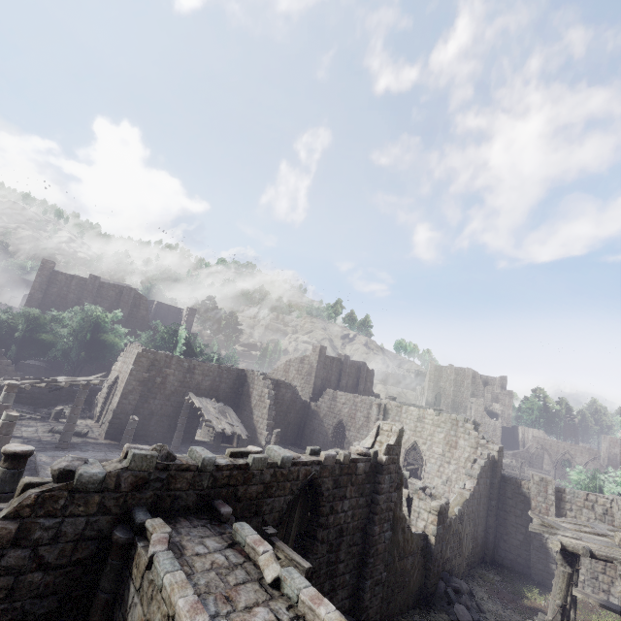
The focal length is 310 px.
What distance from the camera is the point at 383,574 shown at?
12.0 m

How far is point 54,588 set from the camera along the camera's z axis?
18.0ft

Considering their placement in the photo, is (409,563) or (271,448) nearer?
(271,448)

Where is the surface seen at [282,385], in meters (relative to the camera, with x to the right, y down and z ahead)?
(-3.06, 8.32, 34.34)

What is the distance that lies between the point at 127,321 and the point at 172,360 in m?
22.4

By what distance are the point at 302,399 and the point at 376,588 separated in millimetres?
24754

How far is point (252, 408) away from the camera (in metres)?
28.3

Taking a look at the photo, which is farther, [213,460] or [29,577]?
[213,460]

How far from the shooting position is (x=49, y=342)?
102ft

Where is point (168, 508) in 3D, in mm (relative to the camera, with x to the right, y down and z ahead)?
(-3126, 4364, 6828)

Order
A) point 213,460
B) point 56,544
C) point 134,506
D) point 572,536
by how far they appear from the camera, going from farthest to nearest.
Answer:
point 572,536
point 213,460
point 134,506
point 56,544

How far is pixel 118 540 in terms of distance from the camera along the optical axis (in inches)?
227

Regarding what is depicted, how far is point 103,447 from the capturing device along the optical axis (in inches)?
808

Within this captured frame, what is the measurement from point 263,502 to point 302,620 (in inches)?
164

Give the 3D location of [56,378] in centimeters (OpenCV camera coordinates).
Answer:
(-1616, 436, 1978)

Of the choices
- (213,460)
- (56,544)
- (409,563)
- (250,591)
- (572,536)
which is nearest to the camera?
(250,591)

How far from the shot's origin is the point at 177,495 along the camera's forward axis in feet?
22.8

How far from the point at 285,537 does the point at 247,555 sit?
4.25 metres

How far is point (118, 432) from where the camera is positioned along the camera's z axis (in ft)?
75.7

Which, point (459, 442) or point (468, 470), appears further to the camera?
point (459, 442)

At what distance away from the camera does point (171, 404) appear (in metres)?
26.0

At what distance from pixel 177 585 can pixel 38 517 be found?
2967mm

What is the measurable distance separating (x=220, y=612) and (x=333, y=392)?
30742mm
